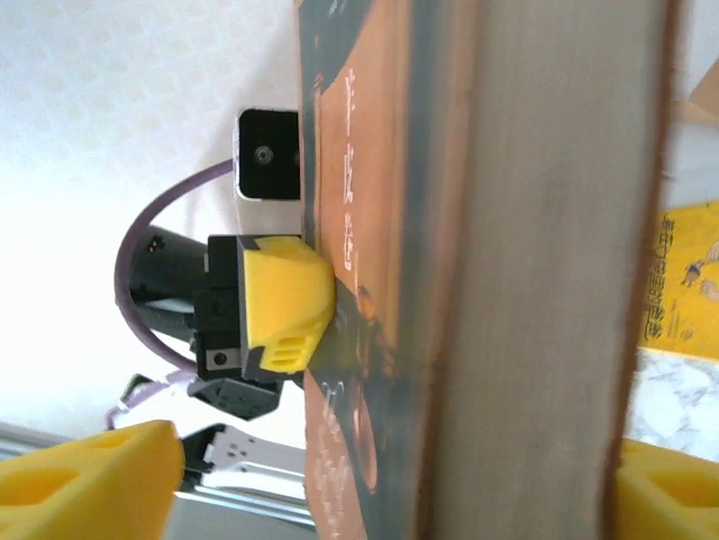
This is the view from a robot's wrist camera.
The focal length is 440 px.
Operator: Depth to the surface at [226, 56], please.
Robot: 73.3 cm
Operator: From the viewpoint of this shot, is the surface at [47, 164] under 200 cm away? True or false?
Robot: True
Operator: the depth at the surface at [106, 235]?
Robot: 73.2 cm
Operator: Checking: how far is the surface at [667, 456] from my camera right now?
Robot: 7.4 cm
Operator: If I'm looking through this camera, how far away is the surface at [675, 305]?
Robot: 38.8 cm
